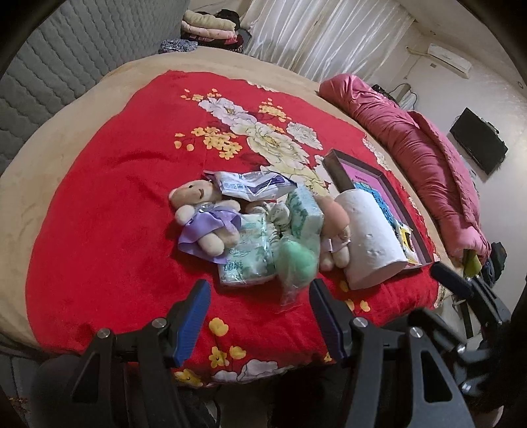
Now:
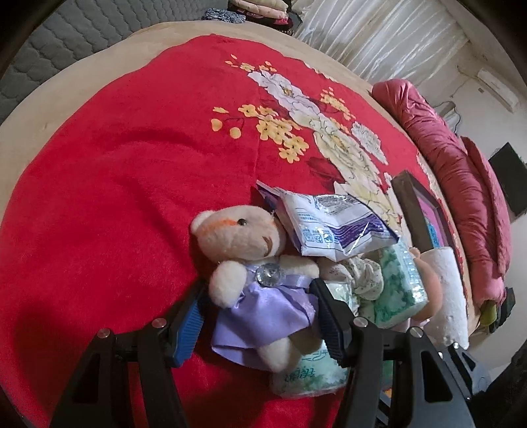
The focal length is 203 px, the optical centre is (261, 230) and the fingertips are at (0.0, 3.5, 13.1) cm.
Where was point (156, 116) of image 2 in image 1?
[137, 144]
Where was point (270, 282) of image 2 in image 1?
[205, 210]
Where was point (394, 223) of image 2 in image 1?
[319, 187]
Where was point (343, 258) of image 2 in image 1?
[255, 199]
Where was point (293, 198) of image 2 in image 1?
[221, 172]
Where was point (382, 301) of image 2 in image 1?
[292, 223]
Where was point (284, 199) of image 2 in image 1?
[215, 174]
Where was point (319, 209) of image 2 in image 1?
[243, 179]
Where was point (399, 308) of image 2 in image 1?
[301, 222]
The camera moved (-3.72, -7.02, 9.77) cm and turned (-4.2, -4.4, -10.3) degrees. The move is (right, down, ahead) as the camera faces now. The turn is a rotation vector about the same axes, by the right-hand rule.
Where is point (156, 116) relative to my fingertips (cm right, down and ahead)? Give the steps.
Match in image 1: (137, 144)
Lens distortion: too large to triangulate
Estimated depth ~ 14.8 cm
Right of the camera ~ -9.8 cm
Down from the camera ~ -10.6 cm
Offset = (right, down, depth) - fingertips = (-9.8, -10.6, 14.8) - (0.0, 3.5, 13.1) = (-9.8, -14.1, 1.7) cm
Between the fingers? no
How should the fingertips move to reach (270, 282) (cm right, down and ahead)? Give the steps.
Match in image 1: (205, 210)
Lens distortion: small
Corrected for the turn = (205, 210) rotated by (4.2, 4.4, 10.3) degrees = (227, 187)
Shift in y = 187 - 282 = -95 px
Pixels from centre = 187 - 230 = -43 px
Depth = (focal length * move down - pixels from centre * move ahead) / shift = (203 * (-7.02) - (-43) * 9.77) / (-95) = (-1425.06 - (-420.11)) / (-95) = -1004.95 / (-95) = 10.6 cm
Right of the camera = (x - centre x) * depth / focal length = (270 - 261) * 10.6 / 203 = 0.5 cm
Down from the camera = (y - centre y) * depth / focal length = (282 - 230) * 10.6 / 203 = 2.7 cm
Offset = (right, down, depth) - fingertips = (0.5, 2.7, 10.6) - (0.0, 3.5, 13.1) = (0.5, -0.8, -2.5) cm
Between the fingers? maybe
